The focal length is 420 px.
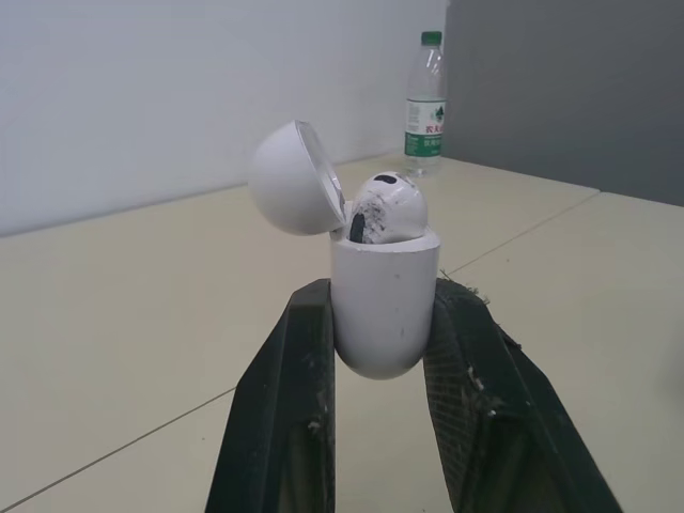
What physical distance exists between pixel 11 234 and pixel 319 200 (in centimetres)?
57.9

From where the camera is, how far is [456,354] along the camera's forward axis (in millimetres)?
67

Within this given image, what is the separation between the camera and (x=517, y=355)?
0.220ft

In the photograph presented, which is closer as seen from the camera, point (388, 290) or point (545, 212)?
point (388, 290)

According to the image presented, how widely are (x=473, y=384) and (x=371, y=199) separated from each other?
3.5cm

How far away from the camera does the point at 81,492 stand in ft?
0.66

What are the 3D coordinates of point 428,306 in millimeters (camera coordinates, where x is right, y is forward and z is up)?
(16, 79, -9)

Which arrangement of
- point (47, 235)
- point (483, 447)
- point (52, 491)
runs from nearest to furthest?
point (483, 447) < point (52, 491) < point (47, 235)

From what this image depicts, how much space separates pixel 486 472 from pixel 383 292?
32 mm

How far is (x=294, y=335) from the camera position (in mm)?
71

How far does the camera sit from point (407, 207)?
0.07 m

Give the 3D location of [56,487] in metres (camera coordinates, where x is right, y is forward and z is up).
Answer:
(-0.140, 0.203, -0.113)

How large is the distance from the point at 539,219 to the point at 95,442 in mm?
518

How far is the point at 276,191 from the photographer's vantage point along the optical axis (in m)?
0.07

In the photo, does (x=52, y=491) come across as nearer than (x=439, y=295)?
No

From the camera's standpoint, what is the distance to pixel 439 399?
7.5 cm

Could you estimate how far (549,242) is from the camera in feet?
1.55
